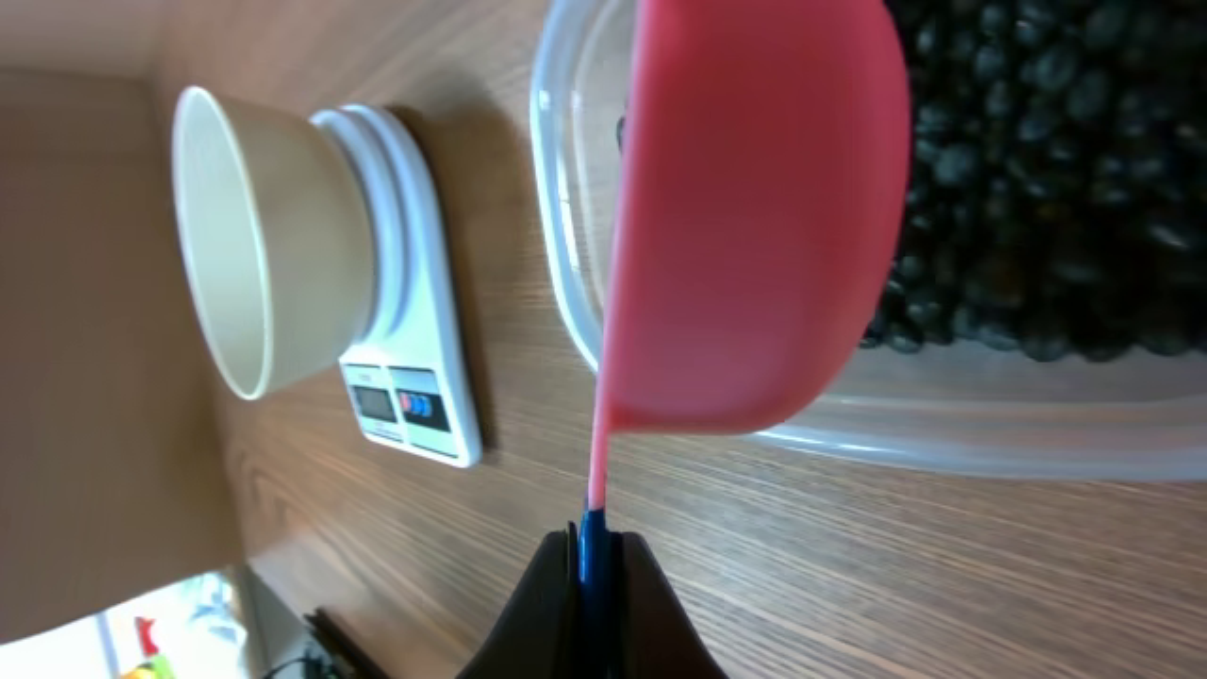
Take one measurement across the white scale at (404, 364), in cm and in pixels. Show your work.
Actual span ≈ 21.5 cm
Edge pixels: (357, 106), (419, 455)
Apparent span = √((419 − 357)² + (455 − 106)²) = 354 px
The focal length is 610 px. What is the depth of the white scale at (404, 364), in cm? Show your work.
Depth = focal length × actual span / apparent span = 610 × 21.5 / 354 = 37.0 cm
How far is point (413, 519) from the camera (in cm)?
46.2
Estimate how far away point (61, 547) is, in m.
0.855
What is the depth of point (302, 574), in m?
0.754
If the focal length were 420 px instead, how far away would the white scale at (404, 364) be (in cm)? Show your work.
Depth = focal length × actual span / apparent span = 420 × 21.5 / 354 = 25.5 cm
